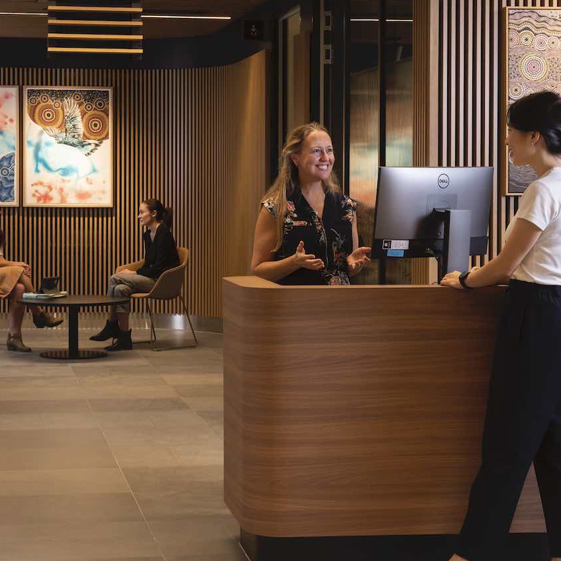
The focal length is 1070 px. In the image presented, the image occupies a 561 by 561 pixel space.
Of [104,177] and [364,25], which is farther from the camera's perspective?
[104,177]

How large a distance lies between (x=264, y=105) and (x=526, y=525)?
7760 millimetres

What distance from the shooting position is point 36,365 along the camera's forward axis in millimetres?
10413

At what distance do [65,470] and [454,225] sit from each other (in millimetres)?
2841

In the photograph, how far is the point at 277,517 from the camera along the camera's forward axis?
13.6 ft

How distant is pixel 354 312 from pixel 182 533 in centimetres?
150

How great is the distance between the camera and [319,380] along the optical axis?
4.15 metres

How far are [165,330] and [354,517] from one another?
9.54 meters

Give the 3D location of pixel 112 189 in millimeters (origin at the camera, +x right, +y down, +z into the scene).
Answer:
(-2135, -1152, 13583)

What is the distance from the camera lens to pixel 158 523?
5089 mm

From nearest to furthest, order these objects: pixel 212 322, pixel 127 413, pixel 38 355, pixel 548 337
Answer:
1. pixel 548 337
2. pixel 127 413
3. pixel 38 355
4. pixel 212 322

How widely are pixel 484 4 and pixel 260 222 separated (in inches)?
103

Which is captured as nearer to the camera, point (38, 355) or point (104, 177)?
point (38, 355)

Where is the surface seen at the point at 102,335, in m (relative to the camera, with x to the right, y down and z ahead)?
(-2.00, 0.62, 11.97)

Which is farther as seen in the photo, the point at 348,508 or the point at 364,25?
the point at 364,25

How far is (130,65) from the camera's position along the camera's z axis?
13624 millimetres

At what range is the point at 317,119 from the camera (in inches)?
395

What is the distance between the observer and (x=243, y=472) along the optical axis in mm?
4238

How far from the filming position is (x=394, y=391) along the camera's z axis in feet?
13.8

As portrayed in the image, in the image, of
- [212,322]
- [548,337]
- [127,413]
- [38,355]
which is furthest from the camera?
[212,322]

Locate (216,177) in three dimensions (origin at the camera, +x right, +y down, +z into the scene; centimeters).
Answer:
(-79, -128, 1326)

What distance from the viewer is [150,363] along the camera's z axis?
1069 centimetres

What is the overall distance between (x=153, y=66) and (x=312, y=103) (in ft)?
13.6
